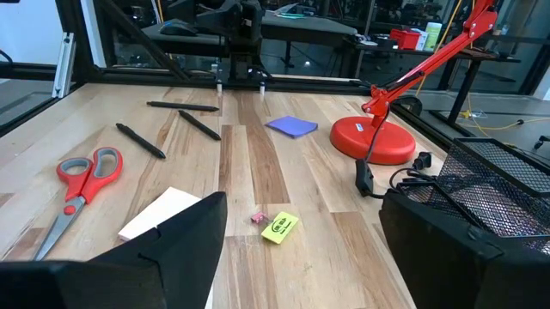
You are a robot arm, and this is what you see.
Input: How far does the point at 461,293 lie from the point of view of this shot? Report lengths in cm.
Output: roughly 6.6 cm
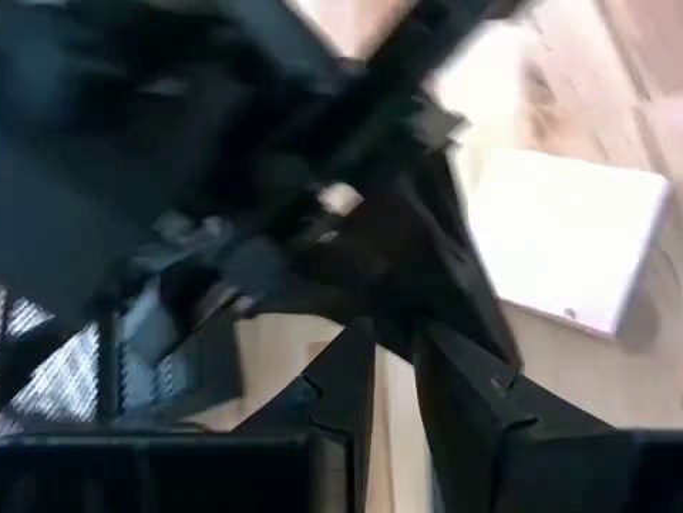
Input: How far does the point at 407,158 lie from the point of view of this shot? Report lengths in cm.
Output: roughly 11.0 cm
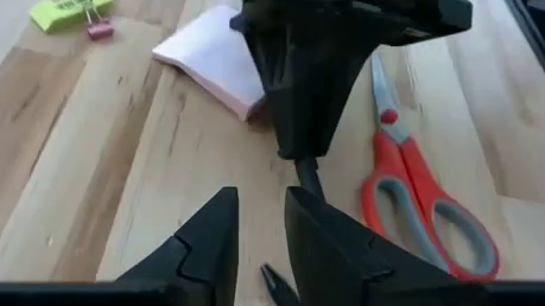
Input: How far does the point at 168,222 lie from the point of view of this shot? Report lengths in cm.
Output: roughly 18.1 cm
